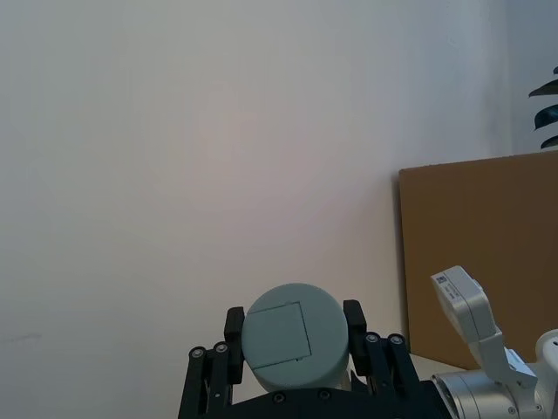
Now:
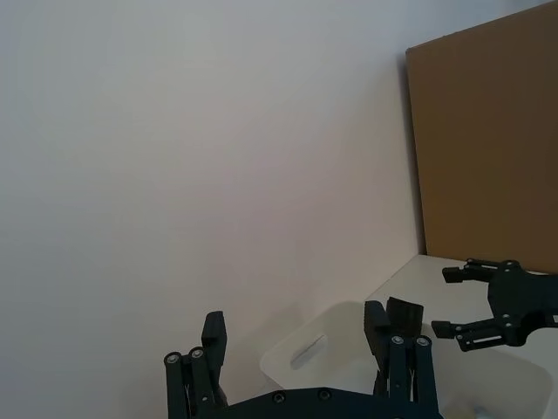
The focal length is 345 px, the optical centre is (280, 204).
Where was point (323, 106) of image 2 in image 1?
[326, 213]
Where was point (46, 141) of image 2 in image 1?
[106, 232]
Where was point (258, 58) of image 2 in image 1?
[278, 173]
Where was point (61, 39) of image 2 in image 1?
[134, 155]
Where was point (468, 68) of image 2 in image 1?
[450, 194]
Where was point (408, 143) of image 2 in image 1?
[397, 248]
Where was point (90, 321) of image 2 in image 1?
[105, 394]
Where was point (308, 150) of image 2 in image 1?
[310, 251]
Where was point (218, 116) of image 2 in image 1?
[240, 219]
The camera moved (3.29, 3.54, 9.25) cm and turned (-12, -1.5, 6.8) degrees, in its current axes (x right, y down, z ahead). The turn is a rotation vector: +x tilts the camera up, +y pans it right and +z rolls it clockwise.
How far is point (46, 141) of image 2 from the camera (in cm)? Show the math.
Same point in image 1: (106, 232)
Lens distortion: small
Corrected for the turn = (106, 232) rotated by (12, 1.5, -6.8) degrees = (118, 179)
Disparity in x = 118 - 46 = 72 px
Pixels from centre = 118 - 280 = -162 px
Depth = (focal length * move right - pixels from centre * move ahead) / disparity = (345 * 3.29 - (-162) * 9.25) / 72 = (1135.05 - (-1498.5)) / 72 = 2633.55 / 72 = 36.6 cm
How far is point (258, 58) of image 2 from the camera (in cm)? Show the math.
Same point in image 1: (278, 173)
Lens distortion: small
Corrected for the turn = (278, 173) rotated by (12, 1.5, -6.8) degrees = (279, 98)
Disparity in y = 98 - 58 = 40 px
Pixels from centre = 98 - 204 = -106 px
Depth = (focal length * move down - pixels from centre * move ahead) / disparity = (345 * 3.54 - (-106) * 9.25) / 40 = (1221.3 - (-980.5)) / 40 = 2201.8 / 40 = 55.0 cm
